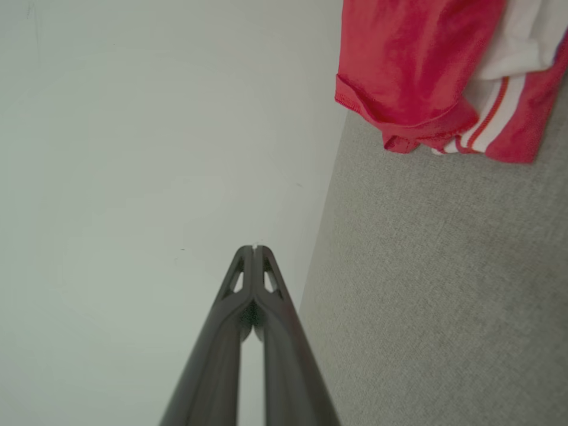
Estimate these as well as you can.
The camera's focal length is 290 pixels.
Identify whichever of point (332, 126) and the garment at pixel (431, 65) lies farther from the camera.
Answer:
point (332, 126)
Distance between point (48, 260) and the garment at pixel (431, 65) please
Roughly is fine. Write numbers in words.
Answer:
fifty-three centimetres
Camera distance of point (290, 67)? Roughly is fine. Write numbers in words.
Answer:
thirty-seven centimetres
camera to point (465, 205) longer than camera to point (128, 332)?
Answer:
no
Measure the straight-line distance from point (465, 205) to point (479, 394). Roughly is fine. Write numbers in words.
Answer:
nine centimetres
